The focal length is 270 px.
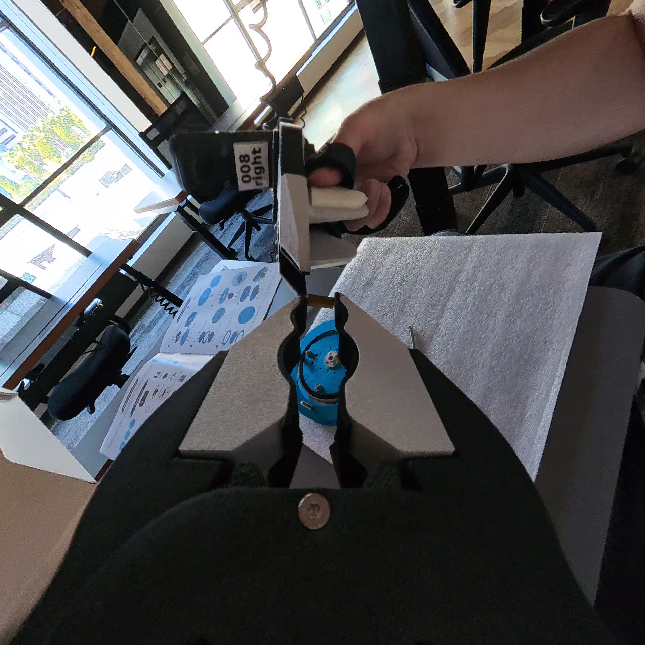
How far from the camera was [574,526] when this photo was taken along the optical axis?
0.172 metres

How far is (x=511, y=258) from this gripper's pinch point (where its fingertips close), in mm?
252

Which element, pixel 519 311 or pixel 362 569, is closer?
pixel 362 569

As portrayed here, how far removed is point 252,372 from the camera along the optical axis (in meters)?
0.086

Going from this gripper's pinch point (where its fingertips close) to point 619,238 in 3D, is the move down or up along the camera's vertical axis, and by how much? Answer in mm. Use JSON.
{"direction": "up", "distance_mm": 266}

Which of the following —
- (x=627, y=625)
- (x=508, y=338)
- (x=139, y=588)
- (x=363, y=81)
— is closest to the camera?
(x=139, y=588)

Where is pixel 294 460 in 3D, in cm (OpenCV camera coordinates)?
(-3.1, 15.1, 29.7)

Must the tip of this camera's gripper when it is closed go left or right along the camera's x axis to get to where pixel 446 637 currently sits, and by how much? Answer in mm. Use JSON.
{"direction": "right", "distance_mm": 18}

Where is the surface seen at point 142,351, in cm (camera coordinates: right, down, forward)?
(-154.7, 24.6, 232.2)

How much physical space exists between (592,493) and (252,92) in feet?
7.871

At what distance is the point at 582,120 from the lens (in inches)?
8.87

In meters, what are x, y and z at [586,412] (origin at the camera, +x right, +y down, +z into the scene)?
(0.193, 0.066, 0.198)

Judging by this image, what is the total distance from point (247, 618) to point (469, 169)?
1.045m

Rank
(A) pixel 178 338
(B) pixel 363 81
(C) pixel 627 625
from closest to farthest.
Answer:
(C) pixel 627 625 → (A) pixel 178 338 → (B) pixel 363 81

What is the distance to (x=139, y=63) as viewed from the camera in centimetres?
277.0

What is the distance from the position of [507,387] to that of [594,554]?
0.108 metres

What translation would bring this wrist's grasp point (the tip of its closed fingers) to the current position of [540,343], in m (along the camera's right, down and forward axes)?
(0.188, 0.033, 0.080)

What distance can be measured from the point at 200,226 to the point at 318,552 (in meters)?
1.839

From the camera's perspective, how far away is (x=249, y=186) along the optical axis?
253mm

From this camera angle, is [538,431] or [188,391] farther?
[538,431]

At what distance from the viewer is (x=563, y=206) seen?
936 mm

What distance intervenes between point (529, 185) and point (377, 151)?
111.5 centimetres

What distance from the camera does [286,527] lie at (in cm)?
4.8

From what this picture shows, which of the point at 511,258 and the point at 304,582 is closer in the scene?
the point at 304,582

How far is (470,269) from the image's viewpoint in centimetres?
30.9

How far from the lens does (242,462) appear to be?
64mm

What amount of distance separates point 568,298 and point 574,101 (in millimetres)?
160
